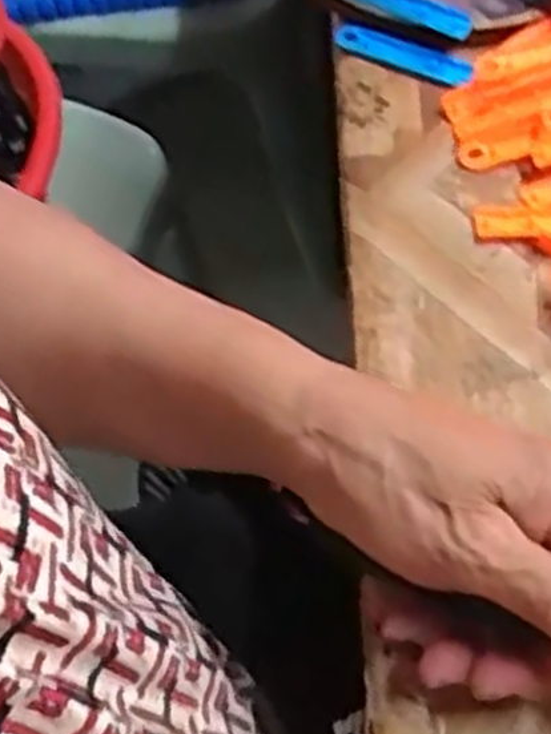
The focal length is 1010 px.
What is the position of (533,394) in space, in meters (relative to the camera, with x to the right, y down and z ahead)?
(0.105, 0.011, 0.403)

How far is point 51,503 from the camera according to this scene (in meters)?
0.300

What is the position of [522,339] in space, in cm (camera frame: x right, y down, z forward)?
(10.4, -1.1, 41.9)

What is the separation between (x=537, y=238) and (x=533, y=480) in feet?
0.548

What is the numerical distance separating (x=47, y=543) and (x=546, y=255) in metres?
0.254

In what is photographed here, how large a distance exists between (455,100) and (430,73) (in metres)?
0.028

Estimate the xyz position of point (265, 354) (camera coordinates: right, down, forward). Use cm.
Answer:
(-0.3, -0.4, 35.7)

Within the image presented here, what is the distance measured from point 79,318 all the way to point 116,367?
0.025 m

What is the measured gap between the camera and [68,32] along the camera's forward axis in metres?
0.979

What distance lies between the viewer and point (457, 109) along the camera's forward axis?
1.585ft

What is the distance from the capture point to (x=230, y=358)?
357mm

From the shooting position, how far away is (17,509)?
280 millimetres

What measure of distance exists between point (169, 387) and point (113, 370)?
2.7 centimetres

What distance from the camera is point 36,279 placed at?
0.399 metres

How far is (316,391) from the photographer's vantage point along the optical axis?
0.340 m

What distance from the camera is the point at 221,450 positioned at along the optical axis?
36.9 centimetres

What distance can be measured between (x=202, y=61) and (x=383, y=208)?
0.586 metres

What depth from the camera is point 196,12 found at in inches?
38.05
